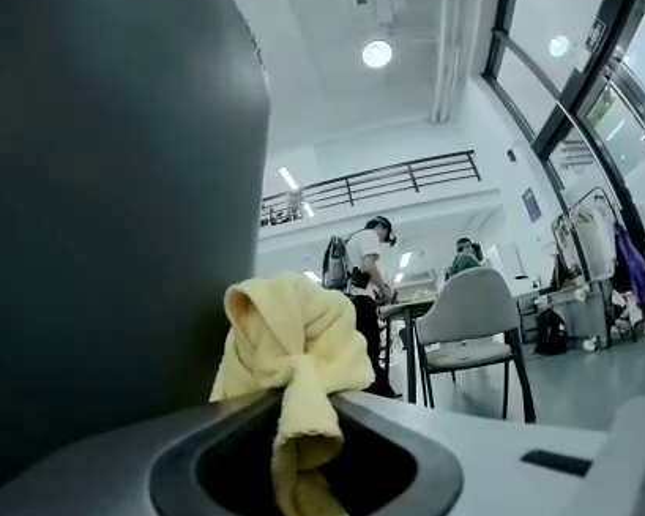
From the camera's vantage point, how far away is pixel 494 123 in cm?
337.9

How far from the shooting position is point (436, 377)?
7.728ft

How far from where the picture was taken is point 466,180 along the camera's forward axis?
440.4cm

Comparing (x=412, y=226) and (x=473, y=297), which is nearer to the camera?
(x=473, y=297)

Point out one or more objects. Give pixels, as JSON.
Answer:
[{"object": "cloth", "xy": [287, 349]}]

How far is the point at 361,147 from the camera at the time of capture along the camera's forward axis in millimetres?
5299

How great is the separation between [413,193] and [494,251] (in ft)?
6.17

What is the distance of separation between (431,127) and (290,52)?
342.4 centimetres

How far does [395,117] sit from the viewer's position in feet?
16.65

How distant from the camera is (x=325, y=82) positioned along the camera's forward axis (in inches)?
192.13

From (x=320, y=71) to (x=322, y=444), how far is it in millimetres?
6203

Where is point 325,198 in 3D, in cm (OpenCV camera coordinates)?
(7.7, -130.8, 514.0)

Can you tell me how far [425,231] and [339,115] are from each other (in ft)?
10.89

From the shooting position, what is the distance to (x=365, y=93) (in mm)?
5174

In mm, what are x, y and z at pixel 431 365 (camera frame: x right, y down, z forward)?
(553, 527, 1081)

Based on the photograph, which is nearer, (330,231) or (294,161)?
(330,231)

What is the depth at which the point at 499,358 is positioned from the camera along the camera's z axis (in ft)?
3.21

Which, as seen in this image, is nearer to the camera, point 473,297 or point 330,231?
point 473,297
